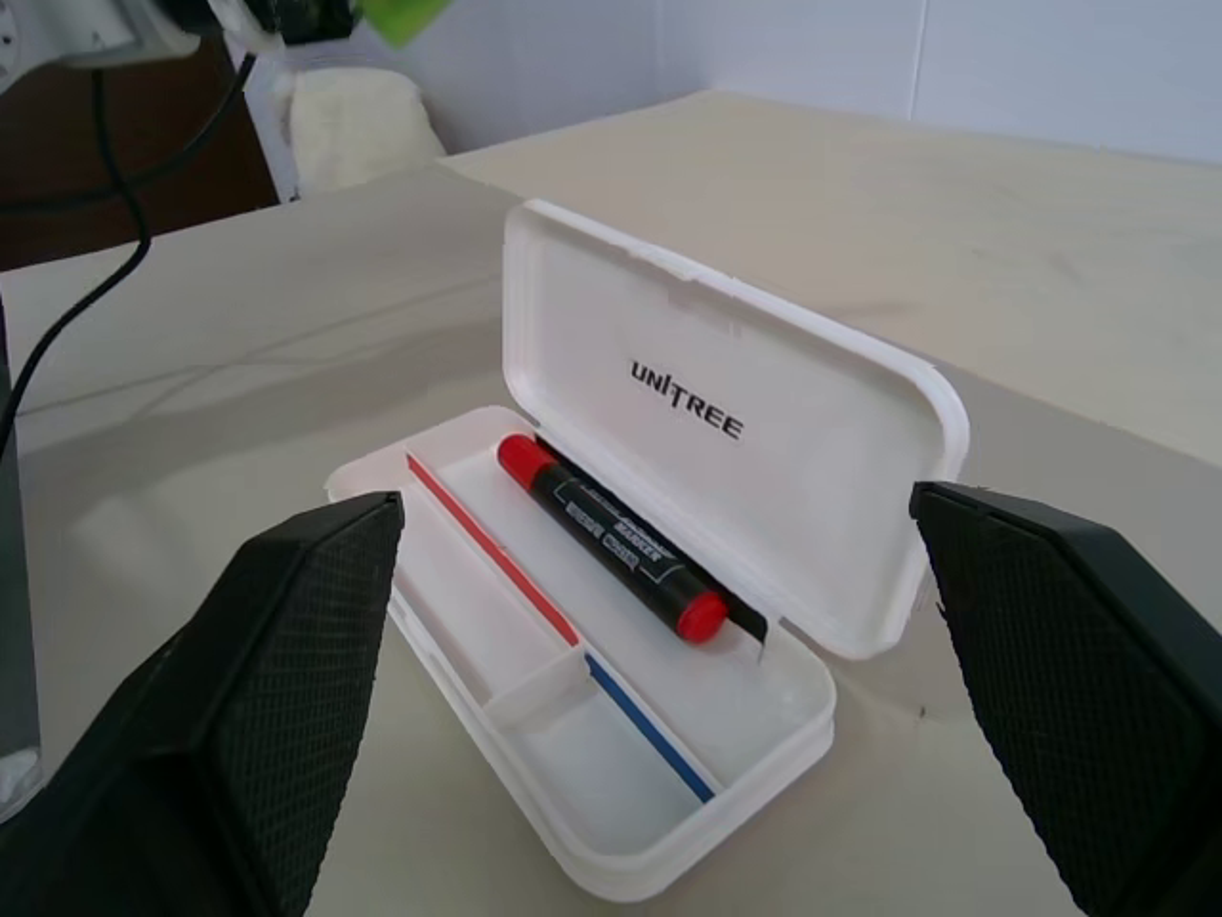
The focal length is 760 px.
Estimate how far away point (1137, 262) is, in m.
0.45
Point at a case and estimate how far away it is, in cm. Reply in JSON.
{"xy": [766, 430], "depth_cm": 22.2}
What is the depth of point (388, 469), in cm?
31.1
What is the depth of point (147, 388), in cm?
42.1
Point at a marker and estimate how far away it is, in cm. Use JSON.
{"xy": [621, 539], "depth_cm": 25.5}
